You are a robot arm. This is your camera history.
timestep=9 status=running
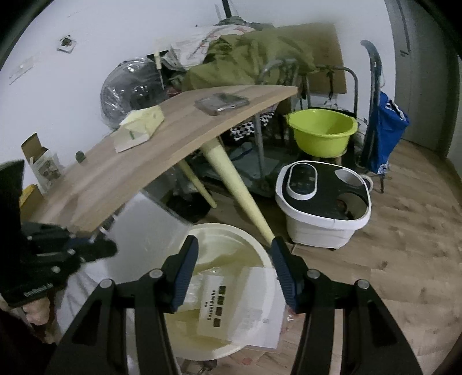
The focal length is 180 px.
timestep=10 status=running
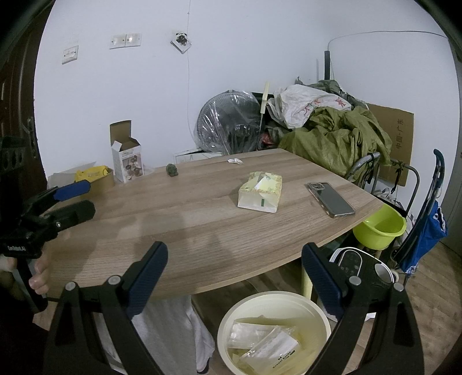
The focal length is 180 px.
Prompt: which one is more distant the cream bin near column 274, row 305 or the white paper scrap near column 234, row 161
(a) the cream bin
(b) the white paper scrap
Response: (b)

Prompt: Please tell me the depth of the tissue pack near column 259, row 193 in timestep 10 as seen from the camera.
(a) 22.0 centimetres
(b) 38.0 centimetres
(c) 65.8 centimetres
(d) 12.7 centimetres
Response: (b)

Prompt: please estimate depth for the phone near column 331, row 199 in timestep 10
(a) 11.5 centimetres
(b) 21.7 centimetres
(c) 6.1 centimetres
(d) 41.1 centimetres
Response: (d)

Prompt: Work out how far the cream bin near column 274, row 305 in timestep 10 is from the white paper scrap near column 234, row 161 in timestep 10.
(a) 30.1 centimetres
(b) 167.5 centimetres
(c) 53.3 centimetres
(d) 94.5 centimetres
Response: (c)

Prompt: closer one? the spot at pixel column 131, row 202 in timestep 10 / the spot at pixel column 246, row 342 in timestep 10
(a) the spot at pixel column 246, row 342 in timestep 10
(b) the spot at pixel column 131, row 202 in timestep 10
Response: (a)

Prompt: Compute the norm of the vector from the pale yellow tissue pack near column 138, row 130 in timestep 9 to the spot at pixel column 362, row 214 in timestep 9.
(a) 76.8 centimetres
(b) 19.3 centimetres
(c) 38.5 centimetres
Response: (a)

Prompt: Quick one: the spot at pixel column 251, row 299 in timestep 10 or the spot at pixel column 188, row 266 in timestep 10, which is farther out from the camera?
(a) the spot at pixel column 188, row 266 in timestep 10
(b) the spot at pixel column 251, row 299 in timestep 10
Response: (b)

